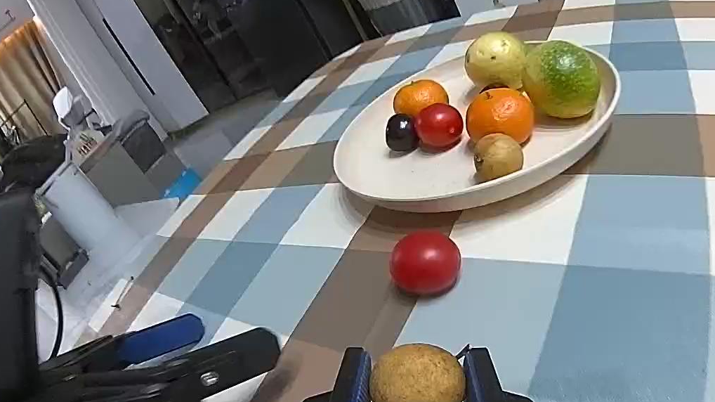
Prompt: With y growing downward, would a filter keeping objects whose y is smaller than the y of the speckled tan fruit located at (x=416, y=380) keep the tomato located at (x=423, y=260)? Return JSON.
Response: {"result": "yes"}

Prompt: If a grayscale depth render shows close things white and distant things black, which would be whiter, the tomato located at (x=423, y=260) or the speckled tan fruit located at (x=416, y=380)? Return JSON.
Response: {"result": "the speckled tan fruit"}

